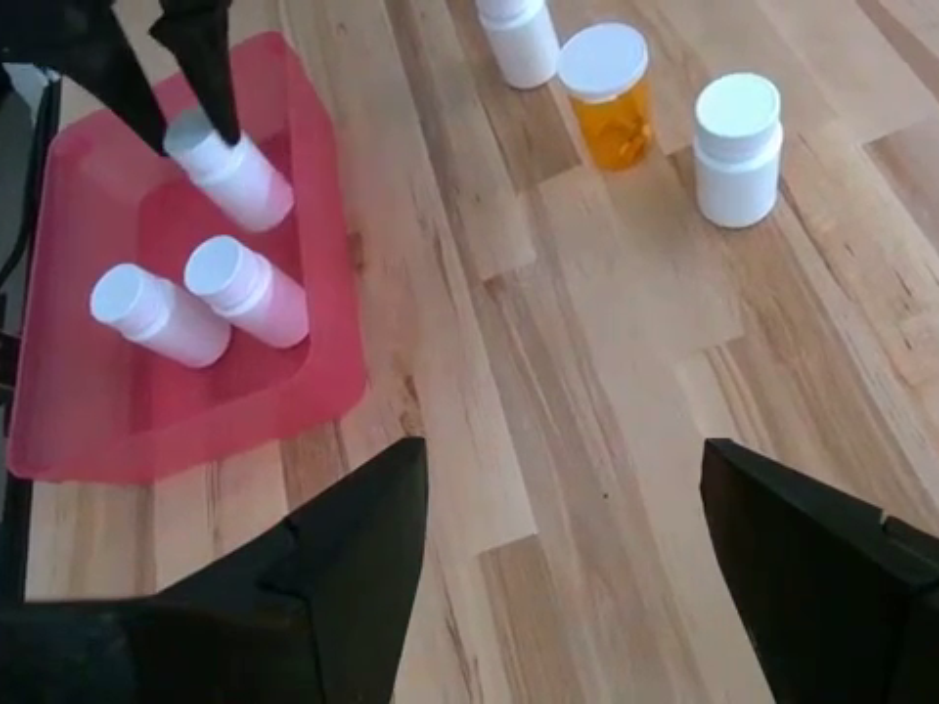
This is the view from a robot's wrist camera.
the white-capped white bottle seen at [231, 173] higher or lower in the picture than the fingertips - Higher.
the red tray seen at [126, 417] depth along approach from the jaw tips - 26.6 centimetres.
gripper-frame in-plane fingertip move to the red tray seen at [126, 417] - Left by 26.0 centimetres / down by 12.5 centimetres.
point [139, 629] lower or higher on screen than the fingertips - Lower.
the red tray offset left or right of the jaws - Left by 26.0 centimetres.
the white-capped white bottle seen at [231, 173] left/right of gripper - Left.
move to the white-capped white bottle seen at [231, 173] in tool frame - Left by 16.8 centimetres / up by 2.6 centimetres / forward by 26.6 centimetres.
